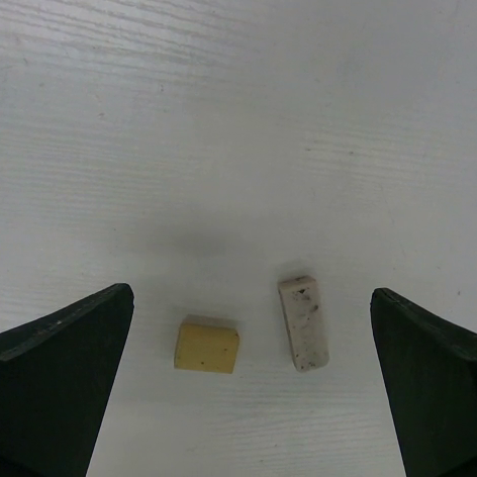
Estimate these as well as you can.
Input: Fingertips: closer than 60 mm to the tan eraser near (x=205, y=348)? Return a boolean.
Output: false
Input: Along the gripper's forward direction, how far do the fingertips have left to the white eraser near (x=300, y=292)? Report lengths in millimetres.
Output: 37
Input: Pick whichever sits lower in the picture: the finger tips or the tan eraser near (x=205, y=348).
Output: the tan eraser near (x=205, y=348)
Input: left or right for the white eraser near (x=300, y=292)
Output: right
